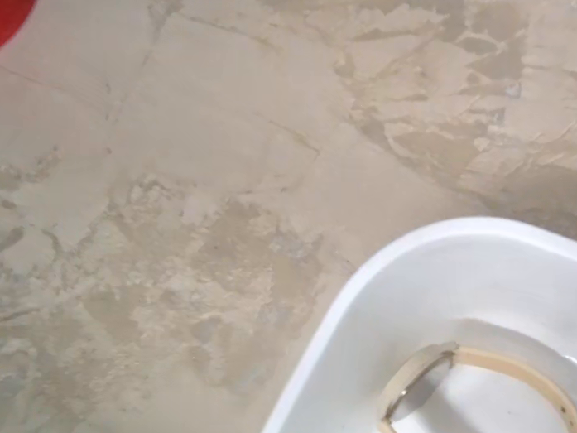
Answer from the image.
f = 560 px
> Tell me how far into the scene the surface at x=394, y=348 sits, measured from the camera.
20.0 centimeters from the camera.
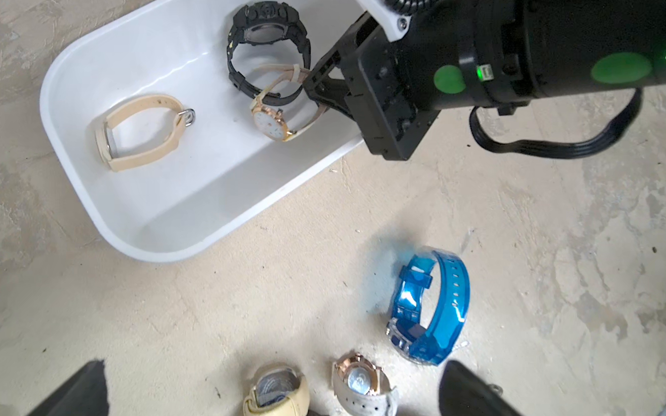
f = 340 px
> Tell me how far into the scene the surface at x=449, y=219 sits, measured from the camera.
31.9 centimeters from the camera.
